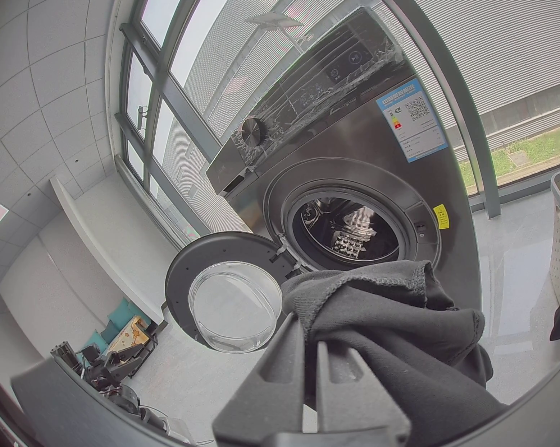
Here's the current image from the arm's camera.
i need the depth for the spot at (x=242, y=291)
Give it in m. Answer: 0.527 meters
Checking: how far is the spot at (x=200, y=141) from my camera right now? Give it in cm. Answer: 134.4 centimeters
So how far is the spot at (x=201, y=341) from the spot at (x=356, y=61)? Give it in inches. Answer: 32.8 inches
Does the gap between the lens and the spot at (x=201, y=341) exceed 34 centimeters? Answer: yes
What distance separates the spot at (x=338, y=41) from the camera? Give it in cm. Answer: 18.3 centimeters
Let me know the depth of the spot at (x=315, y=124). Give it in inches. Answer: 11.1 inches
